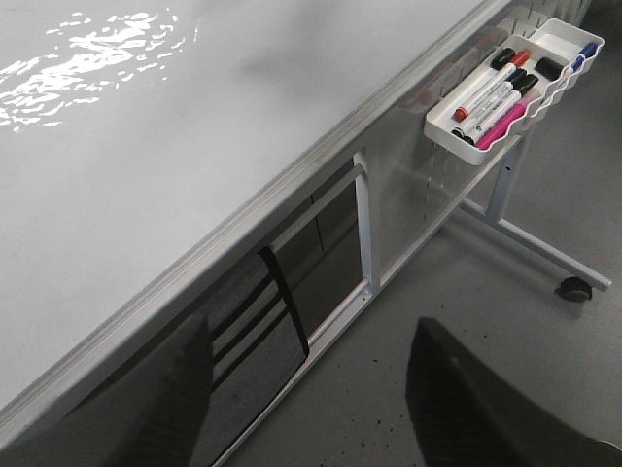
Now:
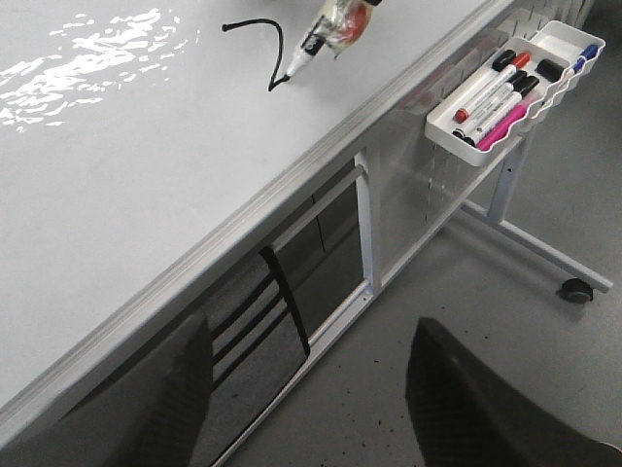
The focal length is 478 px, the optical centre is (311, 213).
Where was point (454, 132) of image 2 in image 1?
[453, 131]
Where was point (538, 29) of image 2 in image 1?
[537, 27]
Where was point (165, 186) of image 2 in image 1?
[163, 186]
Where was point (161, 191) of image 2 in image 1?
[160, 191]
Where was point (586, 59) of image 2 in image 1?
[585, 58]
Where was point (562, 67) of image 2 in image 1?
[561, 66]
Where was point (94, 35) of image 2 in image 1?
[91, 34]
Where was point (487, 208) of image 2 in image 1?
[485, 207]
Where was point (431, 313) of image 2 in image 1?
[431, 313]
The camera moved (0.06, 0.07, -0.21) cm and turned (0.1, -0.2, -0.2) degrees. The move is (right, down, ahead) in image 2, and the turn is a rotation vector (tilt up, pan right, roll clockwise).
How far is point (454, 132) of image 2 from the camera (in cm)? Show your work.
Match in image 1: (453, 131)
Lens distortion: small
With the camera's turn undone = (453, 131) rotated by (-0.1, 0.2, 0.2) degrees = (455, 132)
Shift in x = 455 − 454 = 1 px, too small to triangulate
Depth by eye ≈ 55.9 cm
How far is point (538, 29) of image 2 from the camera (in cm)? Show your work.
Match in image 1: (537, 27)
Lens distortion: small
With the camera's turn undone = (537, 27) rotated by (-0.1, 0.2, 0.2) degrees = (540, 28)
Shift in x = 540 − 538 = 2 px, too small to triangulate
Depth by eye ≈ 68.1 cm
